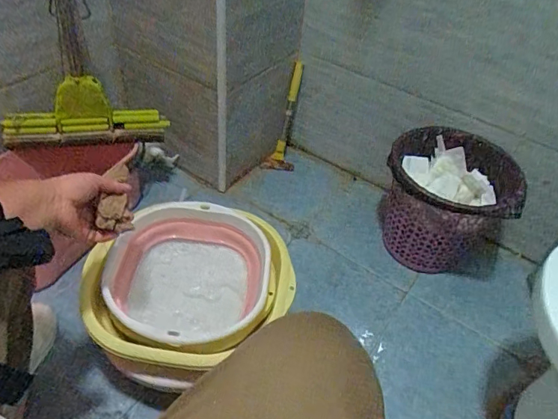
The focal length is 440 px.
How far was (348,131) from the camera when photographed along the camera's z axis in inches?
49.93

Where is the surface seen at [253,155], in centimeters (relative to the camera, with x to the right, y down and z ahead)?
(-7.3, -15.7, 127.8)

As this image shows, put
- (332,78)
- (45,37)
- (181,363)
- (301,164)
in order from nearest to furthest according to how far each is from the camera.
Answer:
(181,363)
(45,37)
(332,78)
(301,164)

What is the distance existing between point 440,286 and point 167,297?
24.43 inches

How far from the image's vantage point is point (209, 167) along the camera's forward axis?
1151mm

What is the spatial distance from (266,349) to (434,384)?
61.0cm

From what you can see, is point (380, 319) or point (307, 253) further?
point (307, 253)

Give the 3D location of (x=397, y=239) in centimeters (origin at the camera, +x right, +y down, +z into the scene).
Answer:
(27.7, 6.9, 103.2)

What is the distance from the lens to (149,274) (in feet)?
2.76

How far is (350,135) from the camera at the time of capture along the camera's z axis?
1.27 m

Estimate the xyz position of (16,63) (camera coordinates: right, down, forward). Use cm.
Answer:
(-53.2, -29.6, 89.4)

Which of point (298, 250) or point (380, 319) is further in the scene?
point (298, 250)

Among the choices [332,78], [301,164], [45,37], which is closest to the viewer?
[45,37]

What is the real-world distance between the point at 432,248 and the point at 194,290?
1.727 feet

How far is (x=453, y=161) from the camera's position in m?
0.98

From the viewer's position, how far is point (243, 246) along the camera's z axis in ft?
2.79

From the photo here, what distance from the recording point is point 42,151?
97.2 cm

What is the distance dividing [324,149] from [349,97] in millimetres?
202

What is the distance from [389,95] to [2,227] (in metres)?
0.92

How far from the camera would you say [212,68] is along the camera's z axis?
0.95 metres

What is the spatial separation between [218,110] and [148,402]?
0.63m

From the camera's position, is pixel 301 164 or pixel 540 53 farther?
pixel 301 164

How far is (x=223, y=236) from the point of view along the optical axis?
0.86 meters
